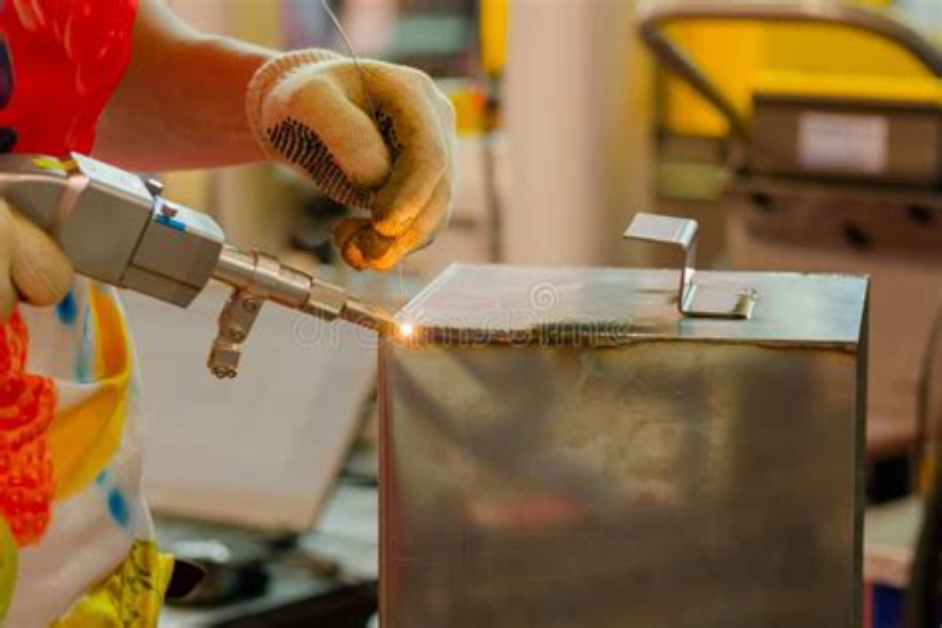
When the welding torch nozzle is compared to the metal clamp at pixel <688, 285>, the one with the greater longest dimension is the welding torch nozzle.
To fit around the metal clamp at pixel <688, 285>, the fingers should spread 0.04 m.
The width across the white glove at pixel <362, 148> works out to 0.10 m.
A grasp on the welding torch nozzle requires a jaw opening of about 0.02 m.
